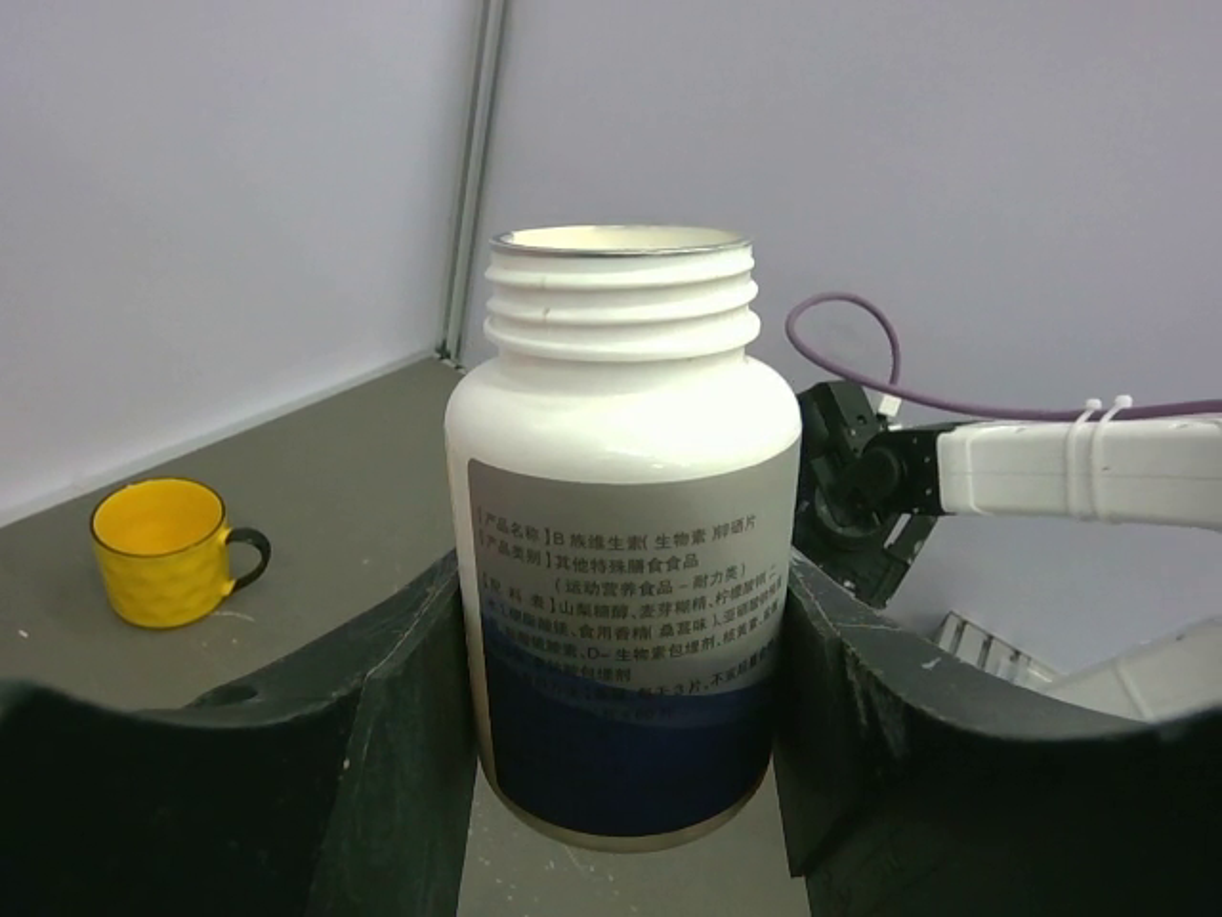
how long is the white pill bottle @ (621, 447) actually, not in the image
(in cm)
9.1 centimeters
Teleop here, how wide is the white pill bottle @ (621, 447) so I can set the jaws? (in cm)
4.6 centimeters
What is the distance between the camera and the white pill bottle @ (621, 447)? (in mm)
87 millimeters
